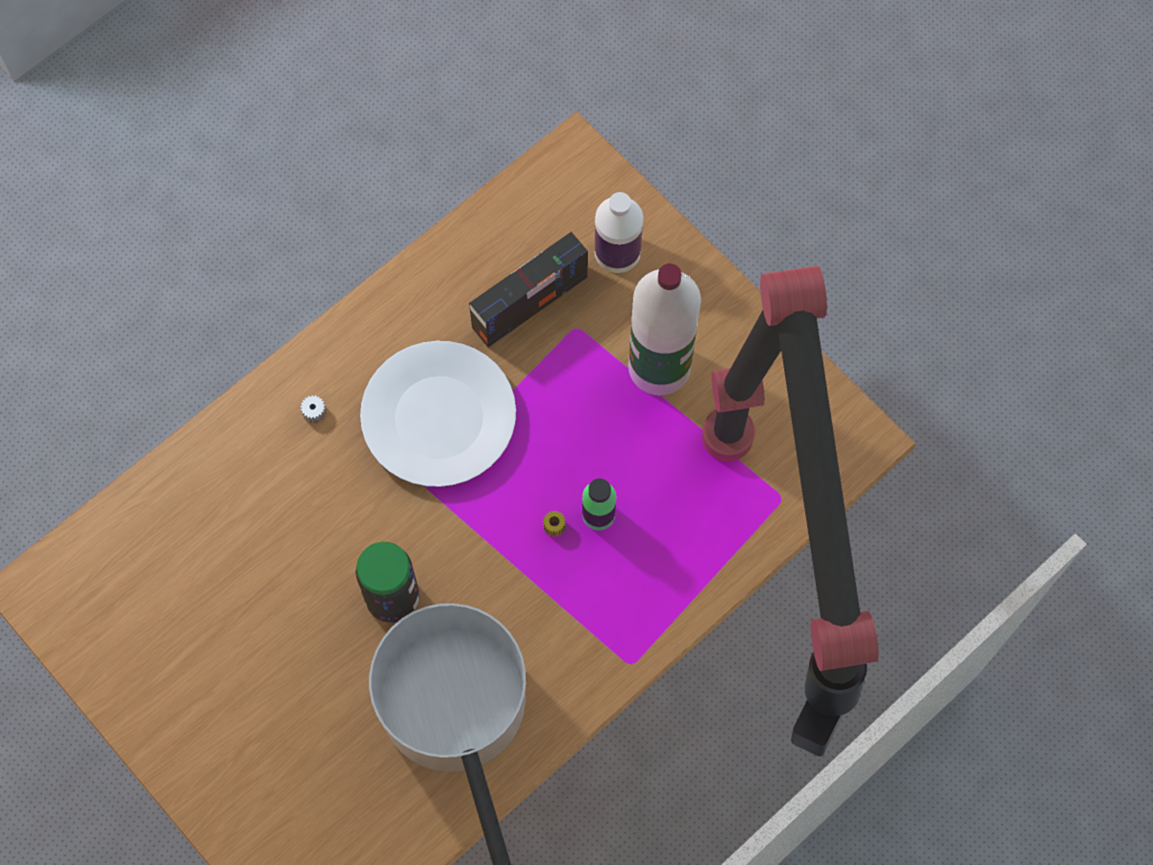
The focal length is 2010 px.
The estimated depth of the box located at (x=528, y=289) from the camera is 2.77 metres.
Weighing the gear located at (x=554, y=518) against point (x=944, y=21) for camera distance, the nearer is the gear located at (x=554, y=518).
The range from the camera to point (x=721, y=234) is 3.56 metres.
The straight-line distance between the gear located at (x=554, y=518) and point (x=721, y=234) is 0.99 metres.
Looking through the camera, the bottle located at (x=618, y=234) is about 2.77 metres away.
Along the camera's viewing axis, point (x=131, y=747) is 2.64 metres out.
